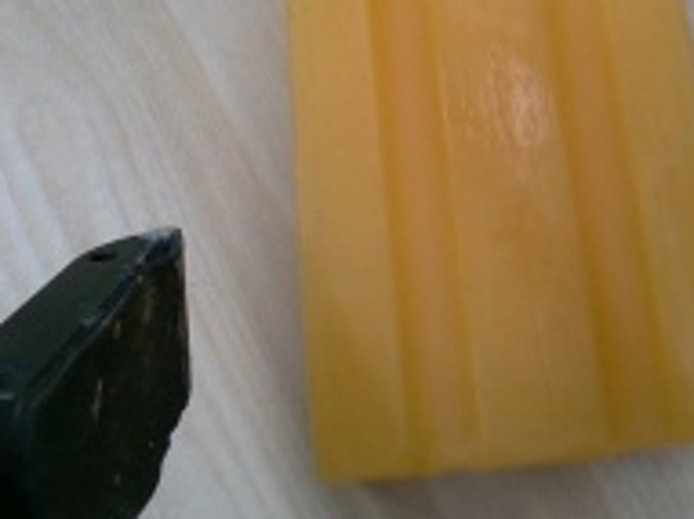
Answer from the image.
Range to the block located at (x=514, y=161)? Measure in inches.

5.1

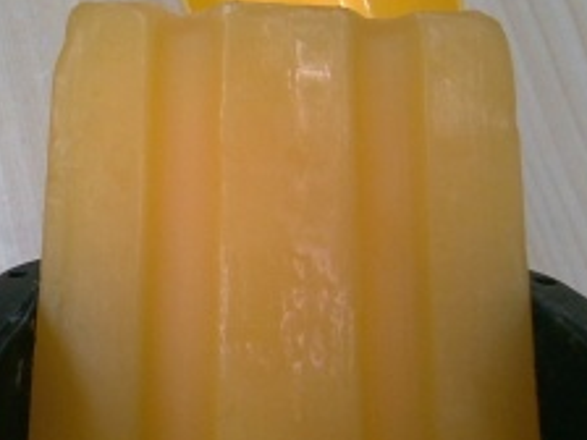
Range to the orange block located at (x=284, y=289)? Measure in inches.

2.9

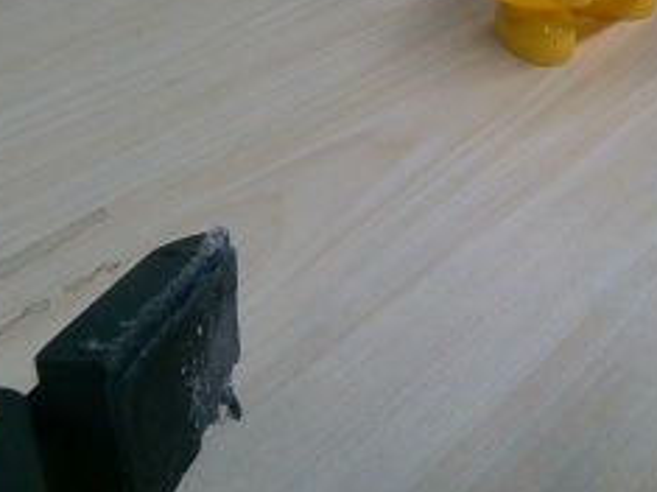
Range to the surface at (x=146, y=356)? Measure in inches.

2.9

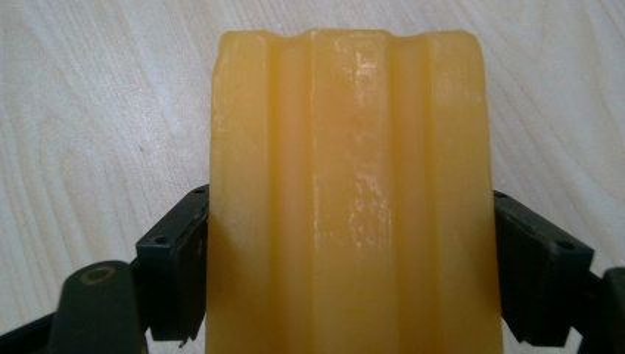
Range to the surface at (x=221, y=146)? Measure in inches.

2.9

